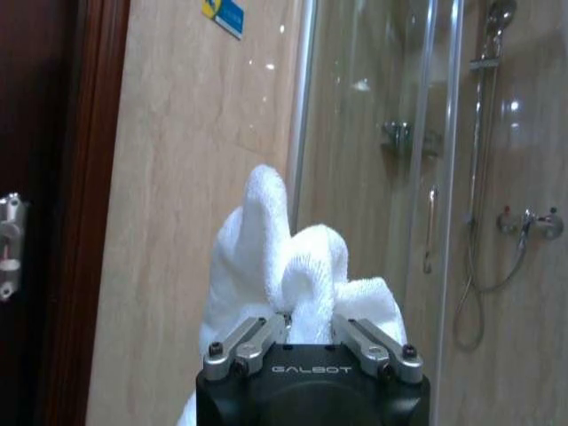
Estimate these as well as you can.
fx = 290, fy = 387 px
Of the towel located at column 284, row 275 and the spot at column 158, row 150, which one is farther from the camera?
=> the spot at column 158, row 150
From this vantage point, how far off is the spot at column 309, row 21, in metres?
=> 0.934 m
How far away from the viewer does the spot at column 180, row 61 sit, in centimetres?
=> 64.9 cm
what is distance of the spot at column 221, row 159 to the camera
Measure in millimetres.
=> 739 mm
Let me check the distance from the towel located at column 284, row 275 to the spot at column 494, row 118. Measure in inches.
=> 57.1 in
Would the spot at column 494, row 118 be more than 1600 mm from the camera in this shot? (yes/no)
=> no
